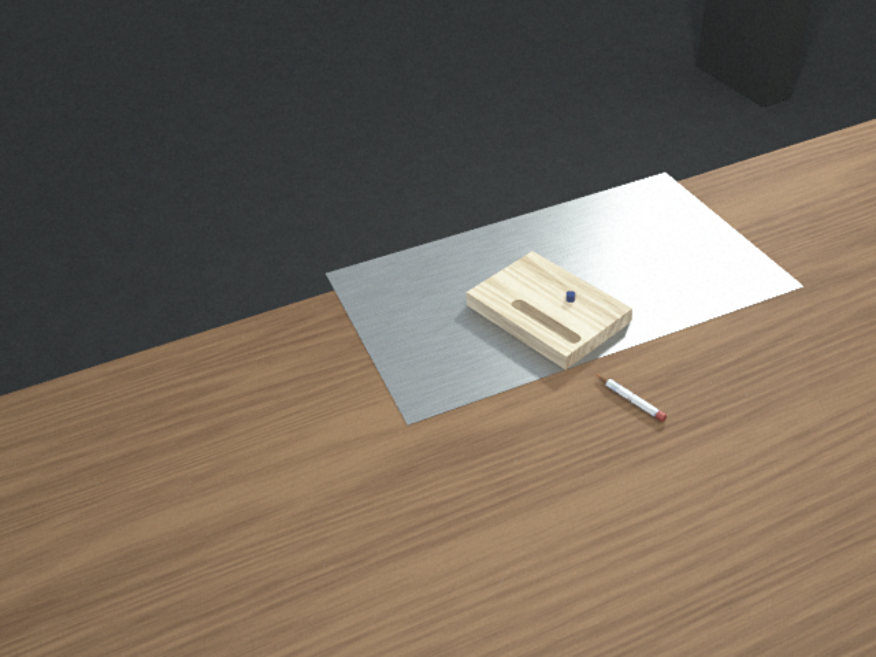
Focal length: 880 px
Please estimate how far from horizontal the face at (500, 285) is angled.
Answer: Approximately 0°
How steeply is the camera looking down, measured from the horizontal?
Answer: Approximately 41°
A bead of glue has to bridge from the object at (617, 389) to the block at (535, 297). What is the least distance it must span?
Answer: Approximately 0.03m
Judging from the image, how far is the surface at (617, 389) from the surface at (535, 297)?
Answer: Approximately 0.16m
